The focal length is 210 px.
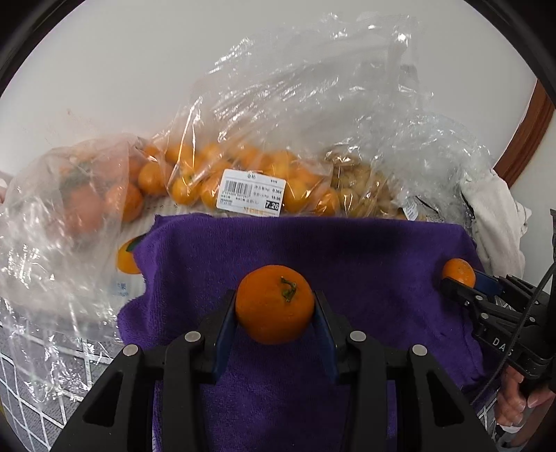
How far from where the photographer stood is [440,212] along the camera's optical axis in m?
0.212

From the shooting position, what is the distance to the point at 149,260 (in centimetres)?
13.1

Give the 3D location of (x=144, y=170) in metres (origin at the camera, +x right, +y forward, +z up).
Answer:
(-0.134, 0.183, 0.073)

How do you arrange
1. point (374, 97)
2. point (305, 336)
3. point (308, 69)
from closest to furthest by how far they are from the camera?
point (305, 336)
point (308, 69)
point (374, 97)

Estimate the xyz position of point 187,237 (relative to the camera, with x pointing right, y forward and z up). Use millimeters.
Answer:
(-59, 137, 2)

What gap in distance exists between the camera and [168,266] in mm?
123

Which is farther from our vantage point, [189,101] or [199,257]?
[189,101]

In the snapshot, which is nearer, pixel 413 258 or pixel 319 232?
pixel 319 232

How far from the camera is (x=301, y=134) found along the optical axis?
199mm

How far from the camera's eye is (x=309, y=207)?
192 millimetres

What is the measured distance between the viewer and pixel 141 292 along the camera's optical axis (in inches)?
5.44

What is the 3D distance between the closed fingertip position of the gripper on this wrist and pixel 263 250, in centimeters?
3.6

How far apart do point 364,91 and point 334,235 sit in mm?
167

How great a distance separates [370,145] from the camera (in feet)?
0.685

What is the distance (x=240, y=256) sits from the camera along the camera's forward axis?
148 mm

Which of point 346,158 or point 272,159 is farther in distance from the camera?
point 346,158

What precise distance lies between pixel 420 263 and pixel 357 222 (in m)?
0.097

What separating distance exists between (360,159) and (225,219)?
0.547 feet

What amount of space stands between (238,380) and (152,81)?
0.275 meters

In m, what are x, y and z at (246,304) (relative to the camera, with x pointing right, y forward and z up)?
(-0.013, 0.098, -0.030)

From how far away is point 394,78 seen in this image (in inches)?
6.56

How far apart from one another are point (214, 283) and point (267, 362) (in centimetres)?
6.4

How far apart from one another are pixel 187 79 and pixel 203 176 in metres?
0.107

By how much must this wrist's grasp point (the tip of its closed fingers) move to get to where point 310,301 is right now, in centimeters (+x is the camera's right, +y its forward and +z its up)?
(1.8, -2.9, 0.5)

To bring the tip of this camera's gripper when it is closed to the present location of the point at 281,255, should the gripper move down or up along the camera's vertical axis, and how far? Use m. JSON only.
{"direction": "up", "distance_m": 0.024}

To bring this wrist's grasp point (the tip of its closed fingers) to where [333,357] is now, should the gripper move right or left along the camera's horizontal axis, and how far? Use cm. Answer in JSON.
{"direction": "right", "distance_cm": 2.2}

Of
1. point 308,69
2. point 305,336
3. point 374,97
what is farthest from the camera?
point 374,97
